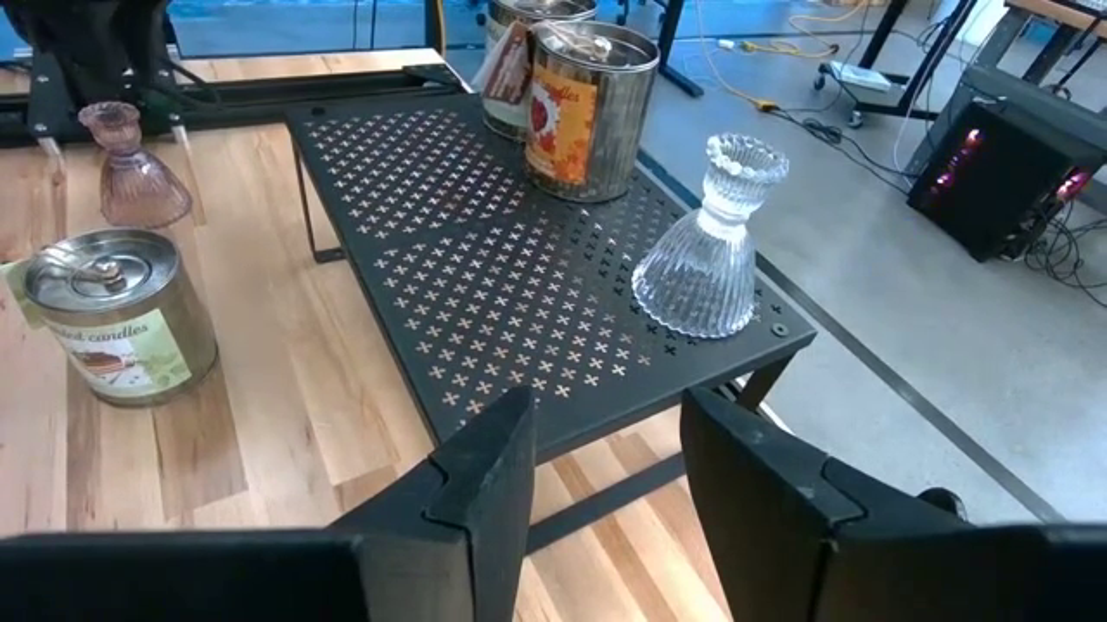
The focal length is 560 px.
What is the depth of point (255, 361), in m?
0.40
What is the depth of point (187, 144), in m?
0.57
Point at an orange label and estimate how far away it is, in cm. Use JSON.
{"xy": [563, 97], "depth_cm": 32.3}
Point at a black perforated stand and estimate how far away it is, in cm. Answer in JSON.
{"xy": [493, 265], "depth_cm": 30.9}
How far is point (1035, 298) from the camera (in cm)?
212.0
